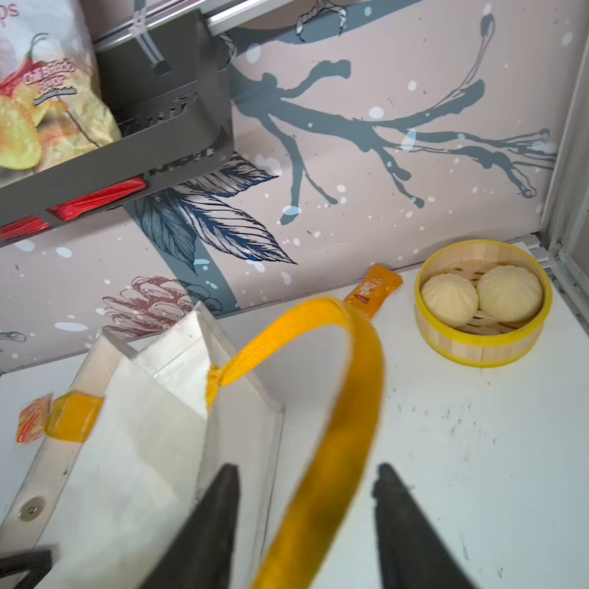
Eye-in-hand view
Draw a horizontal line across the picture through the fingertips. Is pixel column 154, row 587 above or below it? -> Below.
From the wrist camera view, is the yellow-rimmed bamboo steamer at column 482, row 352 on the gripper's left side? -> No.
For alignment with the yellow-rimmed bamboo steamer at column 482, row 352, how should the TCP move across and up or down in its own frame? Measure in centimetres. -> right: 23; down: 16
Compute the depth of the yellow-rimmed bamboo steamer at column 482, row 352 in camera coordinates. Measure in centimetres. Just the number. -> 42
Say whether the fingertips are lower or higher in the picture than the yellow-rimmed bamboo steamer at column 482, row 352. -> Lower.
